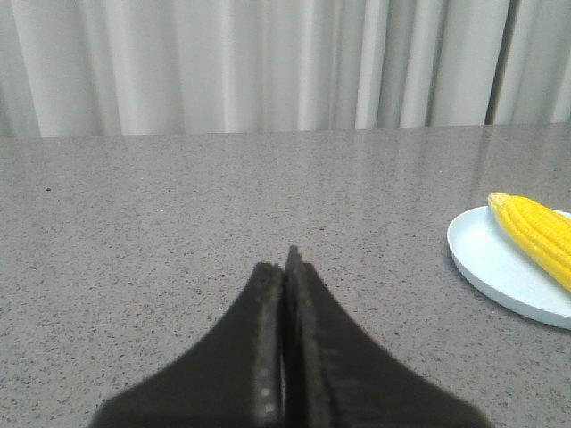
The depth of pixel (44,245) is 45 cm.
The depth of pixel (444,94) is 81 cm.
The camera depth at pixel (63,410) is 28 cm.
The distance from the camera to pixel (556,358) is 32 cm.
Pixel (27,150) lies at roughly 70 cm from the camera.
